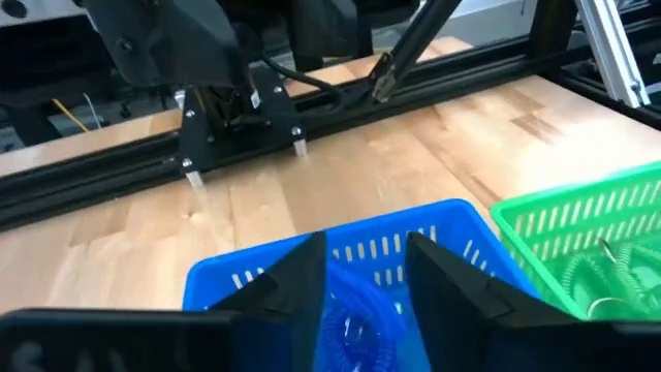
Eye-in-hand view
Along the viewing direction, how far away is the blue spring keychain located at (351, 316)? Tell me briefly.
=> Roughly 18.6 cm.
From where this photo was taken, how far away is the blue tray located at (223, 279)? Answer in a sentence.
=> I'd estimate 17.7 cm.
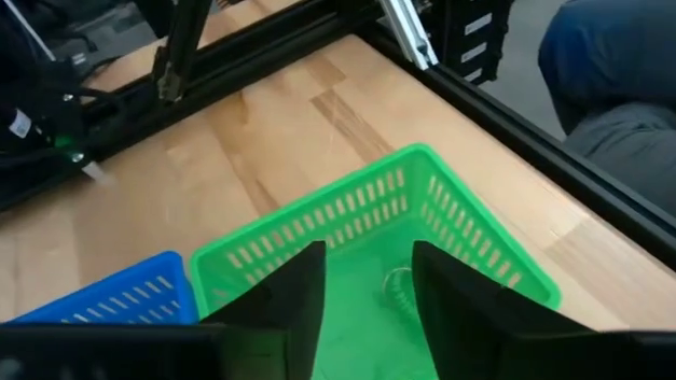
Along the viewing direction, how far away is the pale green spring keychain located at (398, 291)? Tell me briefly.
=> Roughly 21.2 cm.
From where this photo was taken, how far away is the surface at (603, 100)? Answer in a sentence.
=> I'd estimate 55.6 cm.
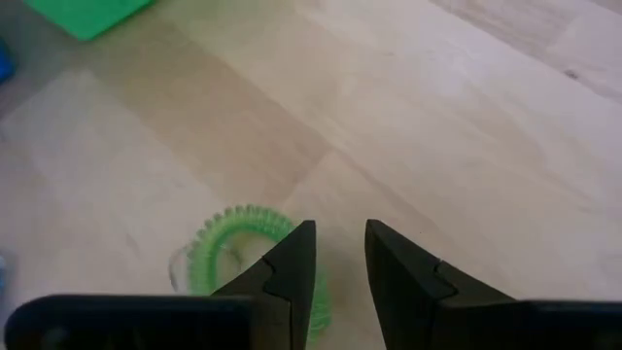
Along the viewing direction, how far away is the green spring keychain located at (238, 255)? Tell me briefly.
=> Roughly 12.0 cm.
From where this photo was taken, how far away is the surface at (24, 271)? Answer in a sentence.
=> I'd estimate 12.2 cm.
